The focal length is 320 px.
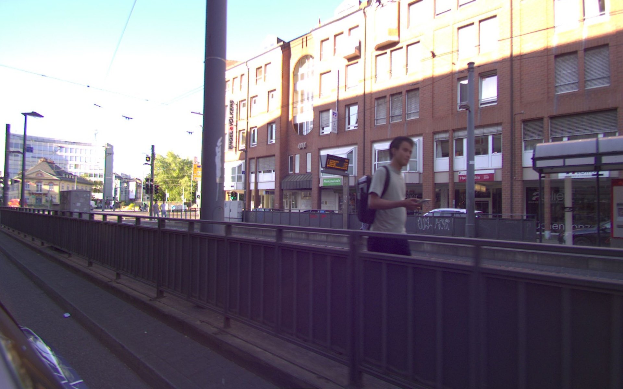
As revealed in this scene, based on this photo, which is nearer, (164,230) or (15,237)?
(15,237)

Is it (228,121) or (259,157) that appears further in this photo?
(259,157)

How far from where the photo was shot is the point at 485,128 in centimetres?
1978

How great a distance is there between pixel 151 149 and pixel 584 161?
29609 mm

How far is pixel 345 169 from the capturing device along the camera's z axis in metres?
14.7

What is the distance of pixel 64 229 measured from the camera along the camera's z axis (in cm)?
706

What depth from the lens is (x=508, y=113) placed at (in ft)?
61.6

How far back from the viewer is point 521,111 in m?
18.3

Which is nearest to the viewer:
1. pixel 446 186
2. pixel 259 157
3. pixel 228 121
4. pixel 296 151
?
pixel 228 121

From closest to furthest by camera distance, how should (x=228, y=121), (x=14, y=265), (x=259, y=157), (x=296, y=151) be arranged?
(x=228, y=121)
(x=14, y=265)
(x=296, y=151)
(x=259, y=157)

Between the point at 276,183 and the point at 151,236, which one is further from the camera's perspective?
the point at 276,183

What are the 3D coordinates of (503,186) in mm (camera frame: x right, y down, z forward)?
(13127, -466, 21558)

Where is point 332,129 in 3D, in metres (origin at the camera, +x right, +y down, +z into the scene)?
(2.09, -5.05, 26.33)

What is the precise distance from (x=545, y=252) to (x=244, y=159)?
3030cm

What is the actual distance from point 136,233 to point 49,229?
27.4 ft

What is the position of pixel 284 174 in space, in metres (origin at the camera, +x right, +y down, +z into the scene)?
(-2.16, -1.78, 31.96)

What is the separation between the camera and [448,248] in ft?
32.4

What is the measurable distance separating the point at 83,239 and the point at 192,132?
12.3 metres

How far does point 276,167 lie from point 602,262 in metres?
26.3

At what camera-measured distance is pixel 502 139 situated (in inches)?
918

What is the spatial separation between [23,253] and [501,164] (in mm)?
21937

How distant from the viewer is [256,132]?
3605cm

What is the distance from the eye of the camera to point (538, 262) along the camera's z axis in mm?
8404
